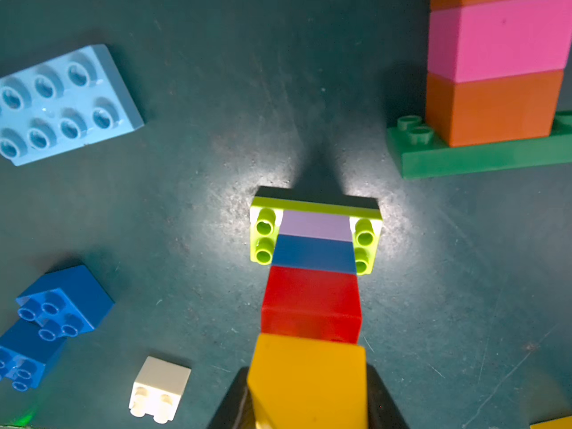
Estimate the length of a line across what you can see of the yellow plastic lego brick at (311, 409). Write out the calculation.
Actual span ≈ 2.8 cm
Endpoints: (254, 412), (366, 408)
Span in pixels = √((366 − 254)² + (412 − 408)²) = 112 px
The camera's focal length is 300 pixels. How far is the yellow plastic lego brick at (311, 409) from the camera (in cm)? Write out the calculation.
Distance from the camera = focal length × actual span ÷ span in pixels = 300 × 2.8 ÷ 112 = 7.5 cm
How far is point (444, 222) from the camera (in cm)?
15.2
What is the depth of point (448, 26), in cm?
9.5
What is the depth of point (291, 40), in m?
0.118
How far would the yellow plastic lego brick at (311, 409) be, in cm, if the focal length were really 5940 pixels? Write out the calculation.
Distance from the camera = focal length × actual span ÷ span in pixels = 5940 × 2.8 ÷ 112 = 148.5 cm
